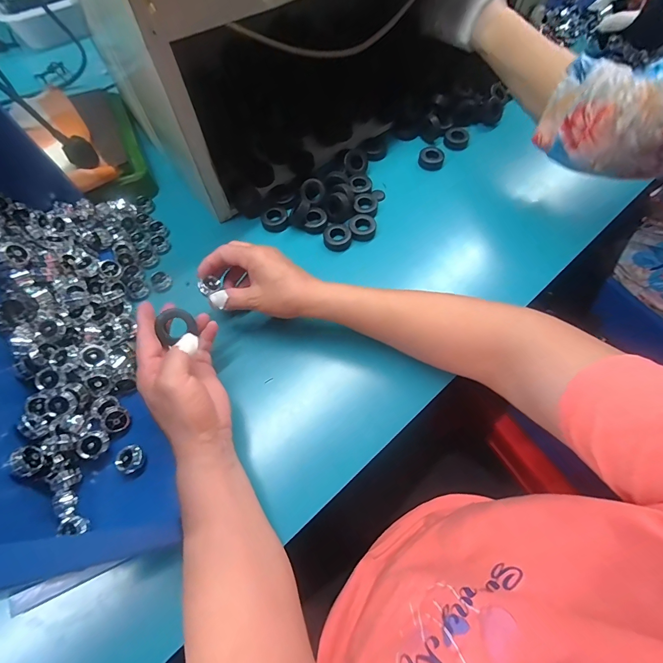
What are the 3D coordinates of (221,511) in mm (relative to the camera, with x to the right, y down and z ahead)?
(-90, 147, 288)

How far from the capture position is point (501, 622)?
0.716ft

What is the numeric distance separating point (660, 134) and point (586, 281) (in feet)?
1.135

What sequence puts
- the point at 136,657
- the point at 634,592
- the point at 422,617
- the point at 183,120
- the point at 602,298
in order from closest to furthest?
the point at 634,592 < the point at 422,617 < the point at 136,657 < the point at 183,120 < the point at 602,298

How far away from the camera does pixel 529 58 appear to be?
453 mm

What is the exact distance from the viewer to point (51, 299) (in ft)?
1.240

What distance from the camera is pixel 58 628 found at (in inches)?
11.87

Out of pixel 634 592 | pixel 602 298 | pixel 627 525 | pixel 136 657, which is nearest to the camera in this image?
pixel 634 592

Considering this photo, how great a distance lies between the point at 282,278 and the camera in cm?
35.7

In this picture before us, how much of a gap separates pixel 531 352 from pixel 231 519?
28.3 cm

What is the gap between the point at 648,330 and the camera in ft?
2.093

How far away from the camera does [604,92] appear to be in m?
0.394

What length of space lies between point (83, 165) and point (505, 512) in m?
0.624

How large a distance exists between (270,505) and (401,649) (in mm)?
151

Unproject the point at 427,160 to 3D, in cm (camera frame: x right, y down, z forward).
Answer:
(14.9, -26.6, 54.9)

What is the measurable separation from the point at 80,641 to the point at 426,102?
2.576ft

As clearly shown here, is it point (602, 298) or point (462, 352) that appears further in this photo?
point (602, 298)

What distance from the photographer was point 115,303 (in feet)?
1.288

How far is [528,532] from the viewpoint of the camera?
0.864 feet

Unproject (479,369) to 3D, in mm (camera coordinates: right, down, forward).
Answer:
(140, 36, 333)

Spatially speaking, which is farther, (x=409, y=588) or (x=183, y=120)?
(x=183, y=120)

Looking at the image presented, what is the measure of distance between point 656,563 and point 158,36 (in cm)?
50.8

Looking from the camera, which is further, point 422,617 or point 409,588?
point 409,588
